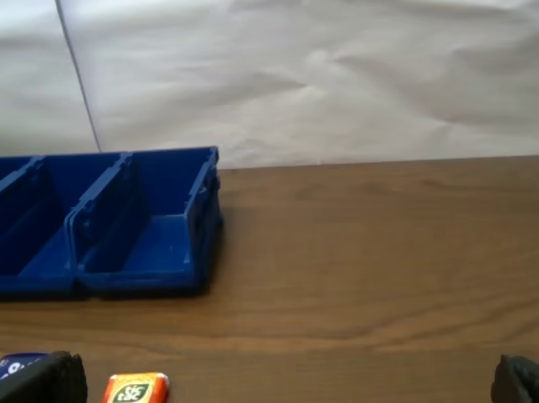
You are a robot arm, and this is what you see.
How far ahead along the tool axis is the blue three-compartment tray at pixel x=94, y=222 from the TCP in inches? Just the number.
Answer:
9.9
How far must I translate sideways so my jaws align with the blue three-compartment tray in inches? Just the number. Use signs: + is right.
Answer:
-6.8
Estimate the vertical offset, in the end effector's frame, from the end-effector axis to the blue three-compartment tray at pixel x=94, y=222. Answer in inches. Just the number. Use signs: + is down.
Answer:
4.0
